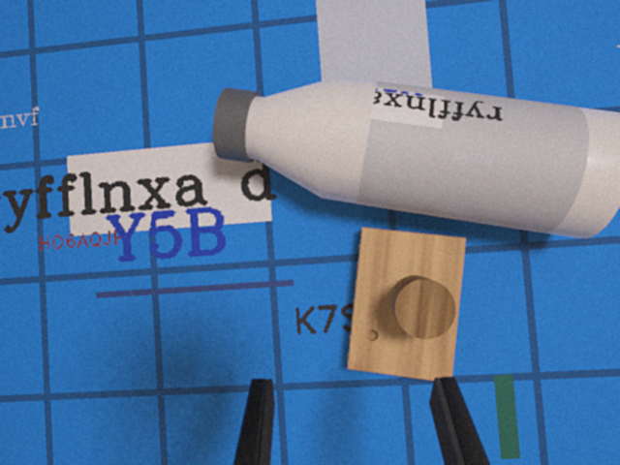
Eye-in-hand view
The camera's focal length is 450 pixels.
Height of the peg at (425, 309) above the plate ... 2.7 cm
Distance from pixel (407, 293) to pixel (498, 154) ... 5.9 cm
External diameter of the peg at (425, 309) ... 2.2 cm
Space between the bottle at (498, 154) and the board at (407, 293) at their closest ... 0.9 cm
